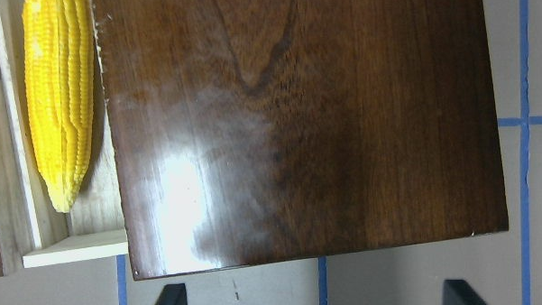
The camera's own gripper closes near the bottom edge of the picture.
The drawer near (31, 235) is located two hundred eighty-four millimetres from the end effector's fingertips.
To reach the corn near (57, 12), the hand has to go left.
